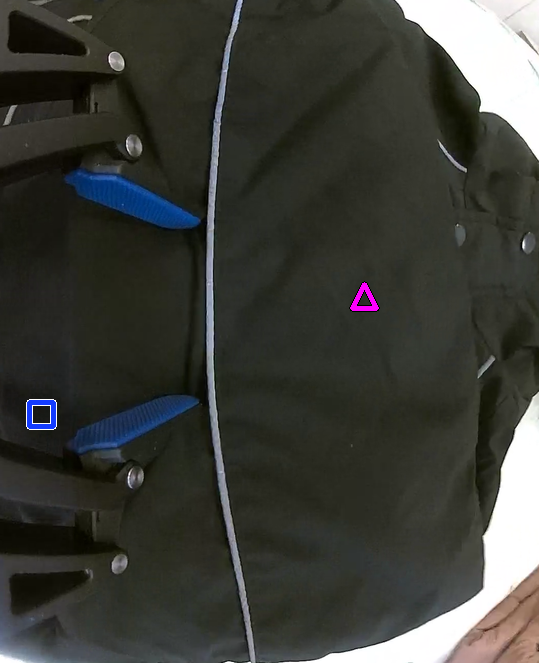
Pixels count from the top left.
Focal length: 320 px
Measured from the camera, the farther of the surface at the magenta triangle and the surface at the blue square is the surface at the magenta triangle.
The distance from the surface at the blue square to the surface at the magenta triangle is 0.137 m.
